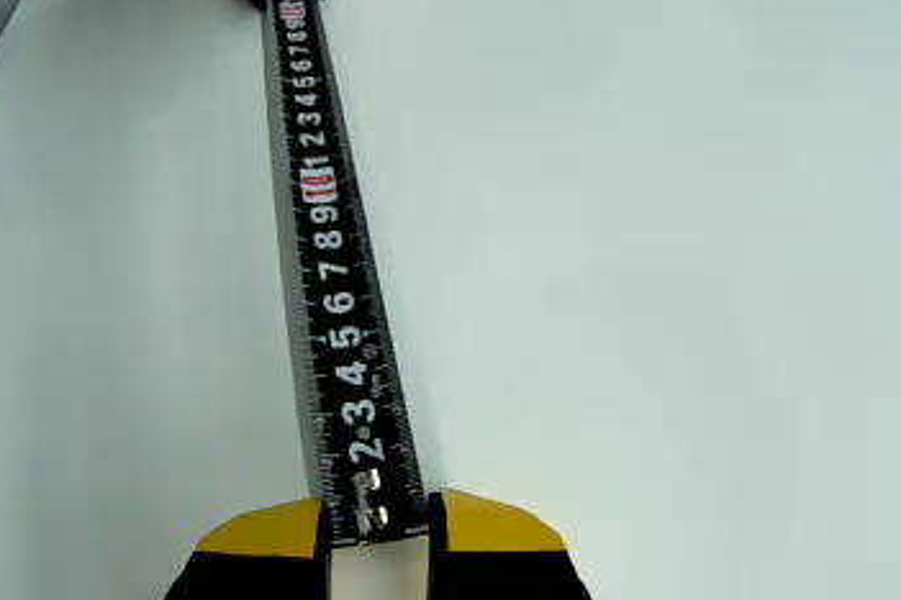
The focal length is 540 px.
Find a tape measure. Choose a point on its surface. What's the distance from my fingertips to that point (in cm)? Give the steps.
Where the fingertips would meet: pixel (396, 477), depth ≈ 12.5 cm
Tape measure: pixel (370, 488), depth ≈ 11.5 cm
Ahead = object depth − fingertip depth = 11.5 − 12.5 = -1.0 cm
Right of the fingertips ≈ -0.6 cm
Down from the fingertips ≈ -0.2 cm
Total distance = √(ahead² + right² + down²) = √((-1.0)² + (-0.6)² + (-0.2)²) = 1.2 cm
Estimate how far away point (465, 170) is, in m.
0.175
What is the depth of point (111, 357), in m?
0.146
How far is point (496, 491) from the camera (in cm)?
12.3
